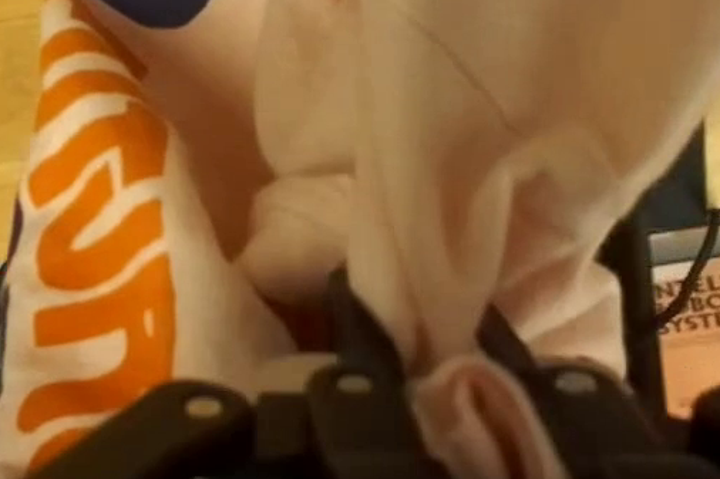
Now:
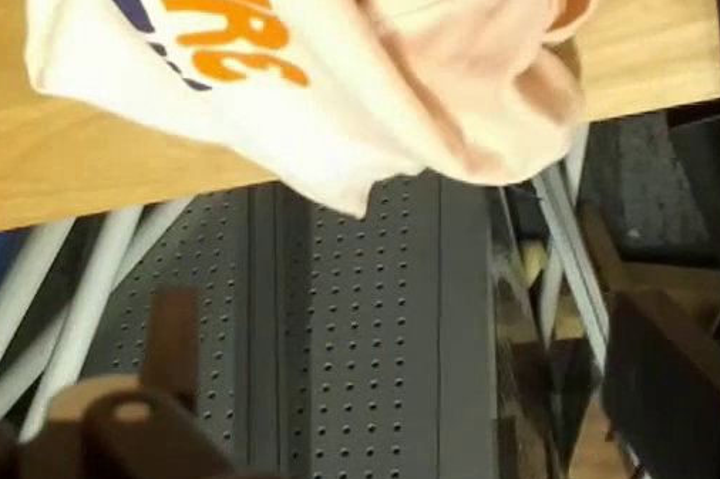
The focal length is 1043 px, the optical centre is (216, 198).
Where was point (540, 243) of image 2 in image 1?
hidden
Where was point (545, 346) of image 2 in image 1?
hidden
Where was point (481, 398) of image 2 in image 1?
hidden
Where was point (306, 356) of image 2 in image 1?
hidden
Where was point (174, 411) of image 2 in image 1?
on the gripper
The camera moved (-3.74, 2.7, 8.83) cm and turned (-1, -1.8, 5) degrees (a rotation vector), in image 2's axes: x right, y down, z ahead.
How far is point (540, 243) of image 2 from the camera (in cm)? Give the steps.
Same point in image 1: hidden, so can't triangulate
Estimated depth ≈ 169.7 cm
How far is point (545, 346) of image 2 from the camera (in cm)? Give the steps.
Same point in image 1: hidden, so can't triangulate
Estimated depth ≈ 178.6 cm
